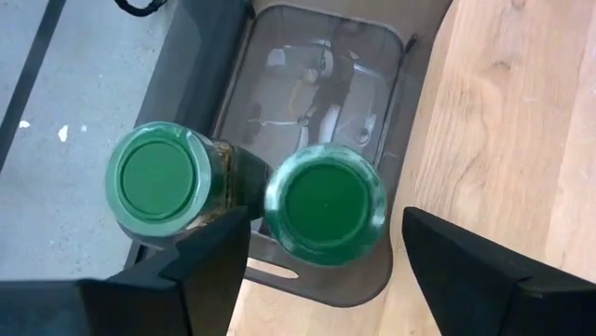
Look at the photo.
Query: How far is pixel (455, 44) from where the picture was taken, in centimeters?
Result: About 22.5 centimeters.
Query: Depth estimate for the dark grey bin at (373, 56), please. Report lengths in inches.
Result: About 9.0 inches.
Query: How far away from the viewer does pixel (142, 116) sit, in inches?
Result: About 5.9 inches.
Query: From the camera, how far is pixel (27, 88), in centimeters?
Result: About 119.1 centimeters.
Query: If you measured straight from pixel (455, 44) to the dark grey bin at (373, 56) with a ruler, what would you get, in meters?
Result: About 0.062 meters.
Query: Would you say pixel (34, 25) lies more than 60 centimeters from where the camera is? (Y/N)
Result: Y.
